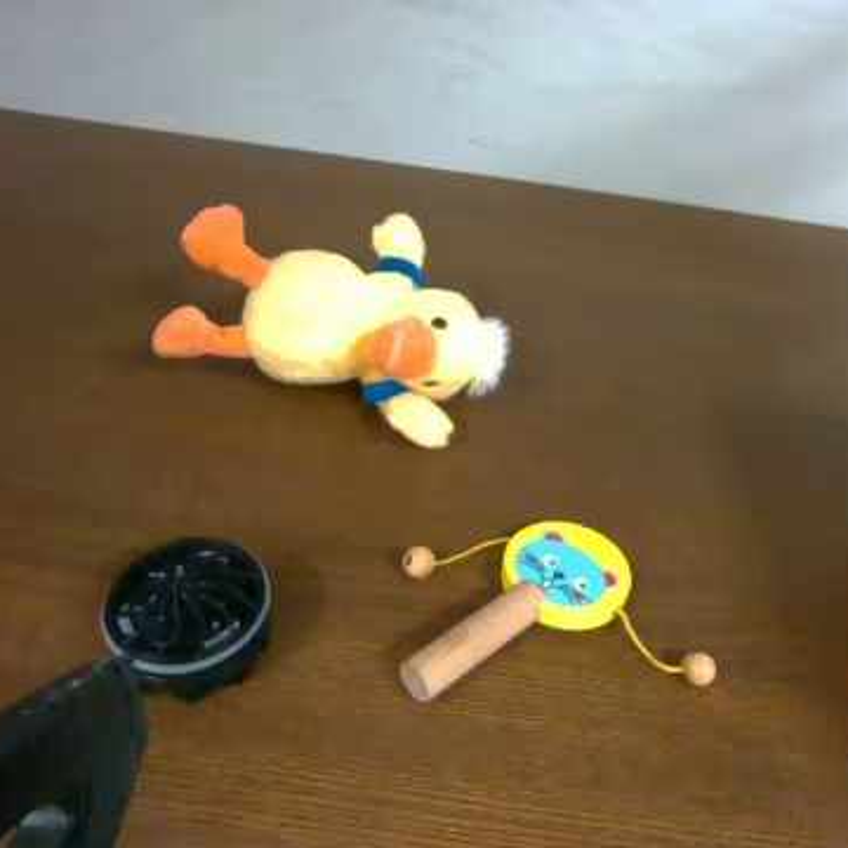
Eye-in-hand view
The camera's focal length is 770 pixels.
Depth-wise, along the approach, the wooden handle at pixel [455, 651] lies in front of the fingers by 12.2 centimeters.
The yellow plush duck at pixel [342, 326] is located 26.4 centimeters from the end effector's fingertips.
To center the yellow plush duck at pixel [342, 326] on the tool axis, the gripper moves 7.3 centimeters left and 3.7 centimeters down.
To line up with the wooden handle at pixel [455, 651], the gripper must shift left.
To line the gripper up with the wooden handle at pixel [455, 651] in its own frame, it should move 1.7 centimeters left and 10.5 centimeters down.
